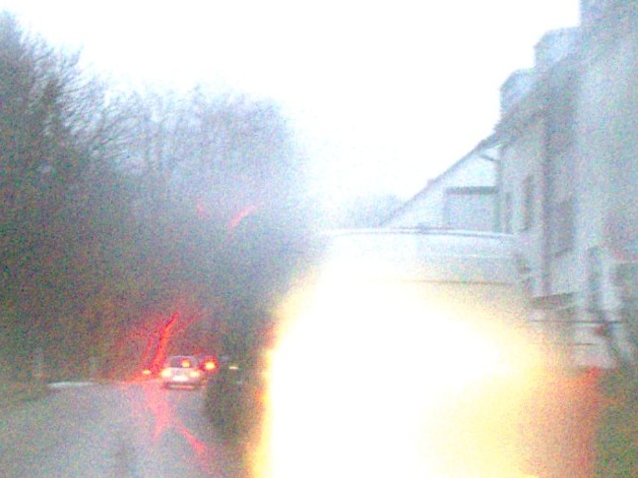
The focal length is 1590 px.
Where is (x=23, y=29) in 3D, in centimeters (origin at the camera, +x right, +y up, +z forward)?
(-1024, 698, 5488)

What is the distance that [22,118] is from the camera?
44749 mm

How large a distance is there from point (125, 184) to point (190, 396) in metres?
24.1

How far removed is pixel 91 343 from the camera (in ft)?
252

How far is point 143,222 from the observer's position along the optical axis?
48841 millimetres

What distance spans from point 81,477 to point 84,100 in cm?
3092

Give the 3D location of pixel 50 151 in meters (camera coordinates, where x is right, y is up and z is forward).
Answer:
(-8.36, 2.63, 49.37)

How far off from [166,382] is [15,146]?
2586 centimetres

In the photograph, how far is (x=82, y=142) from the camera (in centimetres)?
4912

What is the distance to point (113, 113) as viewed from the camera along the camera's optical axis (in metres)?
54.1

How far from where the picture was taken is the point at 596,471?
14705 mm

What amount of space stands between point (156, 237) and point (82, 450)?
893 inches

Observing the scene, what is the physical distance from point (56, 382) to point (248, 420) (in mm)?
59736

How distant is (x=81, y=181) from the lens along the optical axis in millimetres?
55063

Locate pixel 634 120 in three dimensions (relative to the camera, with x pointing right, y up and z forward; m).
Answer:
(6.64, 2.38, 35.42)

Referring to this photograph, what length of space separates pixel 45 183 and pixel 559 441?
31263mm

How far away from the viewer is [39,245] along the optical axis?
4577 centimetres

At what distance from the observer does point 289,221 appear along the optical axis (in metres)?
13.1
